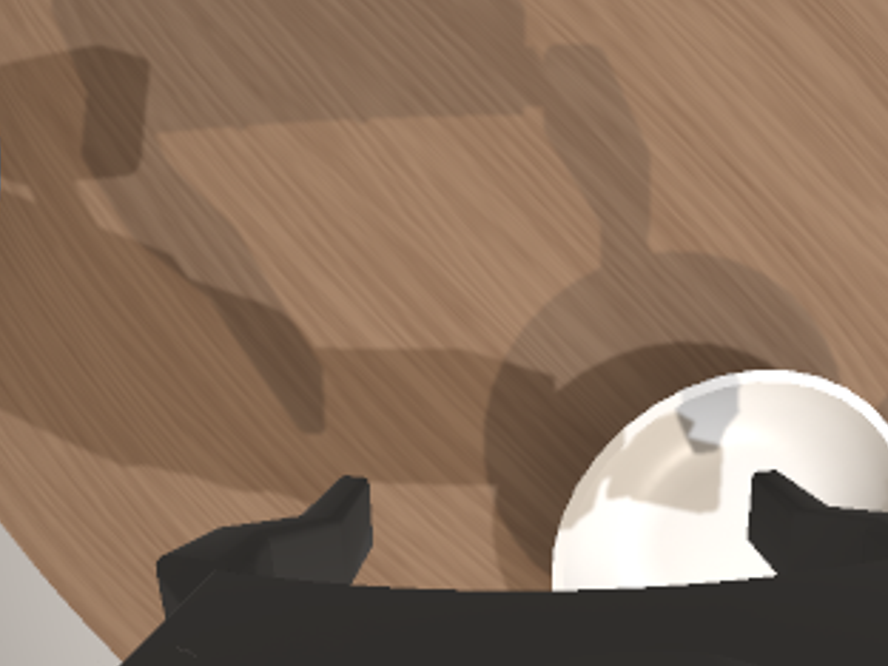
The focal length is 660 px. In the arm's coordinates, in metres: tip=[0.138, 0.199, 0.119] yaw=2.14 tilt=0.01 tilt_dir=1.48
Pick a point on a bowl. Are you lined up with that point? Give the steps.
Bowl: at (701, 479)
Spot straight below the gripper: (558, 490)
Error right in the picture ≈ 0.041 m
Error up in the picture ≈ 0.003 m
Picture right, in the arm's axes = (cos(yaw), sin(yaw)) = (cos(2.14), sin(2.14)) = (-0.539, 0.842)
Picture up, in the arm's axes = (-sin(yaw), cos(yaw)) = (-0.842, -0.539)
Move = error right × picture right + error up × picture up = 0.041 × (-0.539, 0.842) + 0.003 × (-0.842, -0.539) = (-0.025, 0.033) m
Goal = tip + move = (0.138, 0.199) + (-0.025, 0.033) = (0.113, 0.232) m
Distance to move = √((-0.025)² + 0.033²) = 0.041 m
Lined up (within 0.02 m)? 0.041 ≥ 0.02, so no
